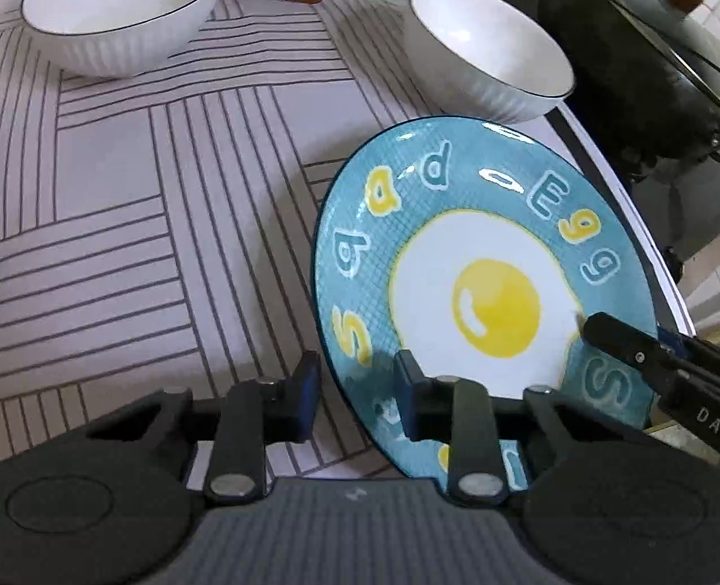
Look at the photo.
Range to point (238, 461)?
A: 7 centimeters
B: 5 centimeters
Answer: A
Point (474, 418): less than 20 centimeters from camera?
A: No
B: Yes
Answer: B
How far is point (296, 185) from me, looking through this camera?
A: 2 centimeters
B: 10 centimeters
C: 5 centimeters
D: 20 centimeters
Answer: D
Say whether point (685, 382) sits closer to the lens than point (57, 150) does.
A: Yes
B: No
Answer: A
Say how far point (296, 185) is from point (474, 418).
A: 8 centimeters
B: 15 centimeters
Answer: B
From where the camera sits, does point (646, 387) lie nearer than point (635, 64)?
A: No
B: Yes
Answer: B
